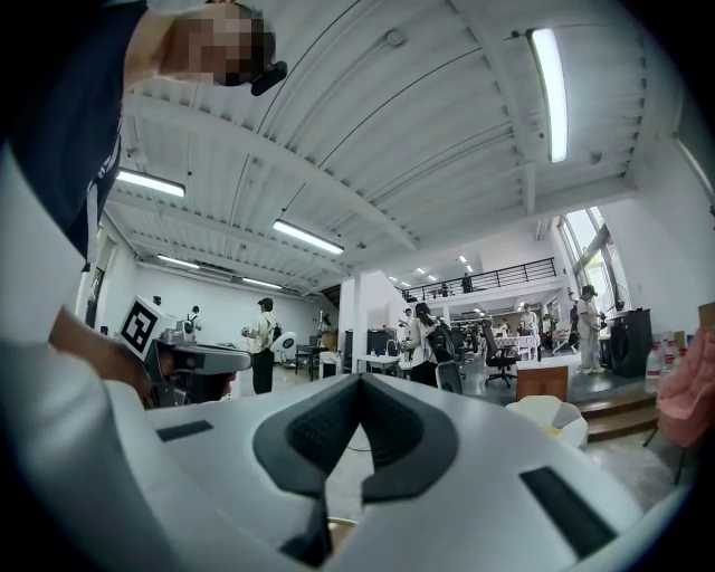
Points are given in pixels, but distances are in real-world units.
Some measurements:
Between the point at 242,318 and the point at 363,312, the distance is 3.9 meters.
In the real scene, the point at 504,379 and the point at 393,311 are separated by 3.3 meters, point to point.
Measured from the camera, the point at 241,177 is 1.6 meters away.
The segment joining the point at 390,155 and the point at 245,263 has a length of 4.5 meters.
Seen from the camera, the point at 242,318 lies at a depth of 4.6 meters.
The estimated depth of the point at 393,311 from the camera is 4.9 meters.
Of the point at 504,379 and the point at 363,312, the one sitting further away is the point at 363,312.
